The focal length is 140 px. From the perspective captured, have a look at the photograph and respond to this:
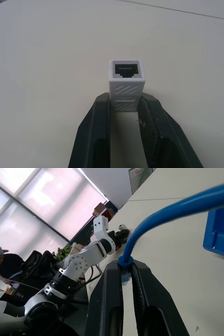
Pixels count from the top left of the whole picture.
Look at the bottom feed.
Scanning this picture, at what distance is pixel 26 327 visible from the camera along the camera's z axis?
0.290 metres

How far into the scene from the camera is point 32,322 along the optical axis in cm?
29.3

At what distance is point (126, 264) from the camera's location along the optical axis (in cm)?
9.0

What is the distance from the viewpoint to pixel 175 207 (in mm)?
53

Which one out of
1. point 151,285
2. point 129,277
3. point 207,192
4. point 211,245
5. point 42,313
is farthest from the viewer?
point 42,313

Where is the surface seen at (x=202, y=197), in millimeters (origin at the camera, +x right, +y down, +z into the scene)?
(30, -18, 44)

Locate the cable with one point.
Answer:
[168,211]

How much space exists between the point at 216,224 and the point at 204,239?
0.028m

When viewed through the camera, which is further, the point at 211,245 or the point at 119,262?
the point at 211,245

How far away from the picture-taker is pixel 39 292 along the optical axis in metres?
0.350

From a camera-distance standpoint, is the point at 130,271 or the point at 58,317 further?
the point at 58,317

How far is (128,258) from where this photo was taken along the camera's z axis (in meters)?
0.087

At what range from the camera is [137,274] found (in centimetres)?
7.6

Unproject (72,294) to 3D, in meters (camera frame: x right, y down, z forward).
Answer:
(-0.099, 0.111, 0.355)

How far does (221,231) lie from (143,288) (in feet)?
0.609

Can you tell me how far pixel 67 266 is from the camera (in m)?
0.339

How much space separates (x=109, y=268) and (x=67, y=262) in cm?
28.1

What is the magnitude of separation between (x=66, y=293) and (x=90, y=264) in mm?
92
